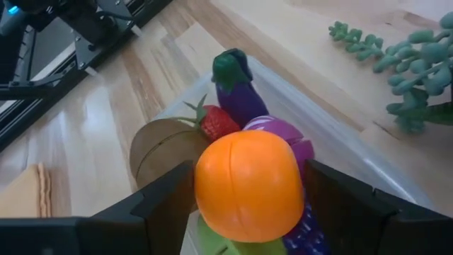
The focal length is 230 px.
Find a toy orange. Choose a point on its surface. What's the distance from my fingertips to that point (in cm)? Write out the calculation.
Where the fingertips would meet: at (249, 168), depth ≈ 10.9 cm
Toy orange: at (249, 192), depth ≈ 9.1 cm
Ahead = object depth - fingertip depth = 9.1 - 10.9 = -1.8 cm
Right of the fingertips ≈ -0.2 cm
Down from the fingertips ≈ 0.7 cm
Distance = sqrt(ahead^2 + right^2 + down^2) = sqrt((-1.8)^2 + (-0.2)^2 + 0.7^2) = 1.9 cm
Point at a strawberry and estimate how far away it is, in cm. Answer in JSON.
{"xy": [213, 121], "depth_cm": 15.7}
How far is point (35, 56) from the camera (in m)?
3.27
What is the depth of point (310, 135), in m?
0.19
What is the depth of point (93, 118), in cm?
34.1
